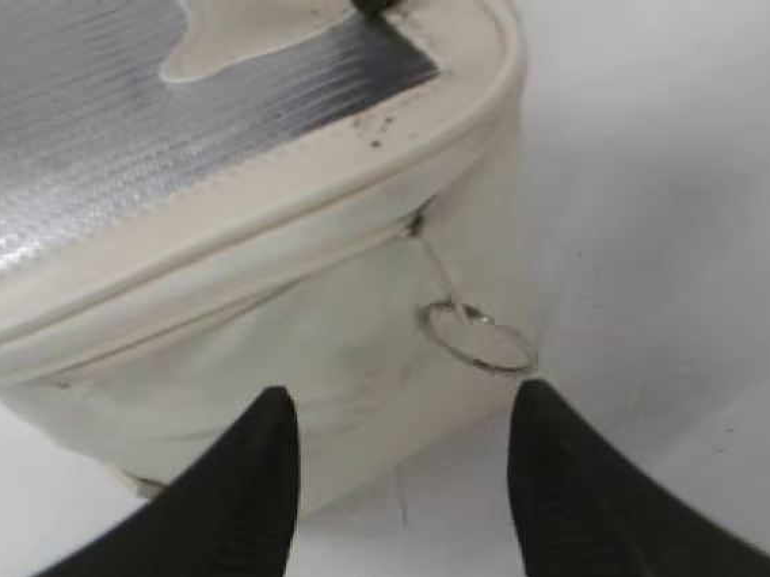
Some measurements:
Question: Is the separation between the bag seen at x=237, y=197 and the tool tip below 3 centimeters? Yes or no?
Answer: no

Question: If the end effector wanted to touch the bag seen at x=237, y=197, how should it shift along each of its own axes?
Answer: 2.9 centimeters left, 4.1 centimeters up, 1.7 centimeters forward

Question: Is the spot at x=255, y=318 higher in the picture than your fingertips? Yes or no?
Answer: yes

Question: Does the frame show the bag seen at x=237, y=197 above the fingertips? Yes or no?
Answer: yes

